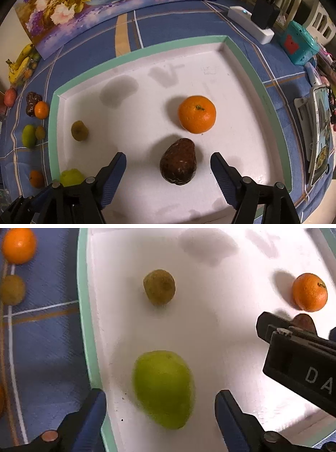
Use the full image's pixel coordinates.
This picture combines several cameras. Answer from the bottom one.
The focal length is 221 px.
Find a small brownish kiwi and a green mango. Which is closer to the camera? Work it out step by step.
Small brownish kiwi: at (159, 286), depth ≈ 15.6 cm
Green mango: at (164, 389), depth ≈ 12.4 cm
Depths: 12.4 < 15.6
Closer to the camera: green mango
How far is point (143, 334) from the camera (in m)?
0.166
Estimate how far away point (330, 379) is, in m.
0.066
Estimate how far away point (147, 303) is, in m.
0.172
